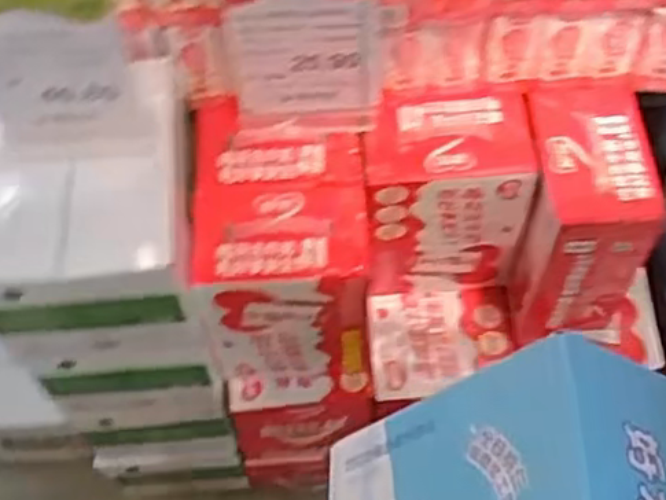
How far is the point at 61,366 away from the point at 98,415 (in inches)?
6.19

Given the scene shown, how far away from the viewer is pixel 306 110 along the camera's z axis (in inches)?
38.59

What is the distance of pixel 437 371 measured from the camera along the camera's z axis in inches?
45.25

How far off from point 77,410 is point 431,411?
828 mm

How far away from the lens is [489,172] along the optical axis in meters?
0.955

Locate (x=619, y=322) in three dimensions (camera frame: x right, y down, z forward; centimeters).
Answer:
(36.6, 9.2, 112.0)

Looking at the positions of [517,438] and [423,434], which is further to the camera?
[423,434]

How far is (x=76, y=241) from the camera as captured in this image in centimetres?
81.2

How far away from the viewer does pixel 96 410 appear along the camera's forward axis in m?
1.098

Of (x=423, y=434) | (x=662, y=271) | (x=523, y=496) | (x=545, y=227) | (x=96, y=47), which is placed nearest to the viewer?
(x=523, y=496)

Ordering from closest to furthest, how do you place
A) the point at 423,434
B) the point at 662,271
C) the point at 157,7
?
1. the point at 423,434
2. the point at 157,7
3. the point at 662,271

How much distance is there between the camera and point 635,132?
3.163 ft

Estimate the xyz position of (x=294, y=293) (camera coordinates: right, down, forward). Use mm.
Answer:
(-40, 45, 923)

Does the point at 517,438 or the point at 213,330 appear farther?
the point at 213,330

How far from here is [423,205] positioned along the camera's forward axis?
992 millimetres

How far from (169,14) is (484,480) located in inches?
26.88

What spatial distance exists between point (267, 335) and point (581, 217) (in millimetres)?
375

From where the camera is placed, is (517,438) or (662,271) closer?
(517,438)

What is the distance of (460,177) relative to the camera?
0.958m

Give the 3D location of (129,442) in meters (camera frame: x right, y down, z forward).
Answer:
(-0.270, 0.256, 1.184)

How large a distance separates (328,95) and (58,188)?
1.019 ft

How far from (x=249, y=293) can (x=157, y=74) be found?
257 millimetres

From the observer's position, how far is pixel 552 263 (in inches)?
38.84
